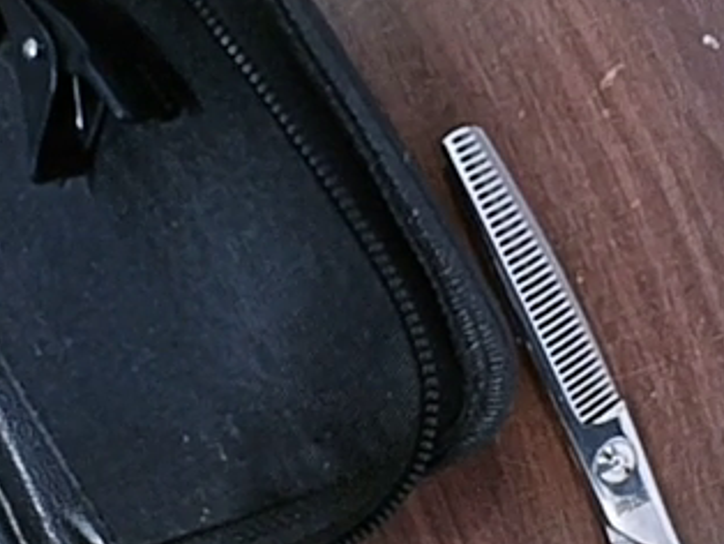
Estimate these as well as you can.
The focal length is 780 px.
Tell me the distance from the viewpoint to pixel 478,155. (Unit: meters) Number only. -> 0.146
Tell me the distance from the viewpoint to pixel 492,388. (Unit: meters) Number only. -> 0.108
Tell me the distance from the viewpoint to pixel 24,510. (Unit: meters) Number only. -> 0.142
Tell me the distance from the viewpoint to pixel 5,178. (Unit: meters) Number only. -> 0.131
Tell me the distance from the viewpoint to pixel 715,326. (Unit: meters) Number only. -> 0.150
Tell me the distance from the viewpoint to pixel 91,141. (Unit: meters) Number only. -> 0.119
